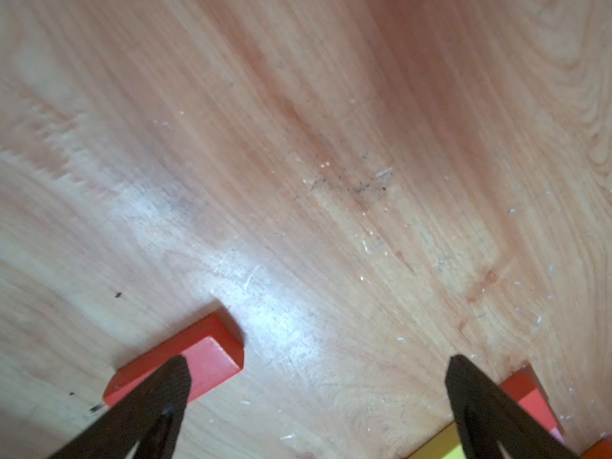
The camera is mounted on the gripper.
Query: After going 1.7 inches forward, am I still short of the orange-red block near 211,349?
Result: no
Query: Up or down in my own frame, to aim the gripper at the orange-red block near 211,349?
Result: It's down in the gripper's frame.
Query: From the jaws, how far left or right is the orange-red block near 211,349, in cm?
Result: Just about 5 centimetres to the left.
